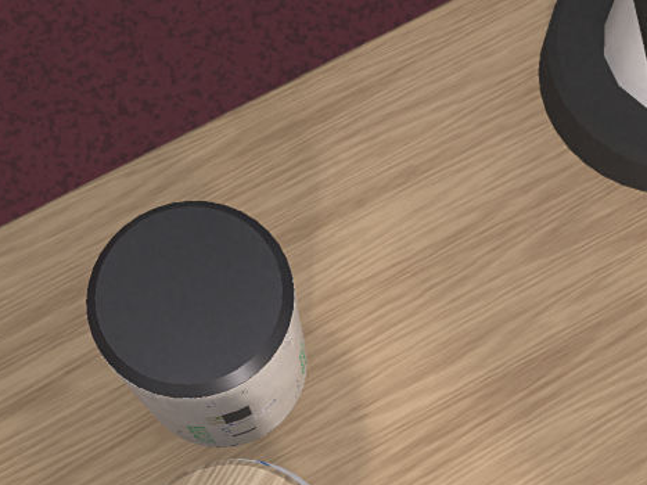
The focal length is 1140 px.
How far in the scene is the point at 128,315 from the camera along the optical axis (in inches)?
15.94

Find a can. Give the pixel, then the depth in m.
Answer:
[201, 322], 0.403 m

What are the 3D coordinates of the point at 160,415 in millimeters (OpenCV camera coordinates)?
(-64, 68, 450)

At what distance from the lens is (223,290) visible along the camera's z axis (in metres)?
0.407

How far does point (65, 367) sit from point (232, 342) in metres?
0.141

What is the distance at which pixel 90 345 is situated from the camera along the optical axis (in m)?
0.516

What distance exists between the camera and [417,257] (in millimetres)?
525

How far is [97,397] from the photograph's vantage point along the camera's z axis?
508 mm

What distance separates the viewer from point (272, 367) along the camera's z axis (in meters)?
0.413

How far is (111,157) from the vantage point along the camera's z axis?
123.2cm

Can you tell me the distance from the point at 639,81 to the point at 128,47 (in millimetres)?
865

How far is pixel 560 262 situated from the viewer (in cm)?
52.3

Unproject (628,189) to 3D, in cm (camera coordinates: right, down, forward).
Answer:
(14.5, -2.6, 53.4)
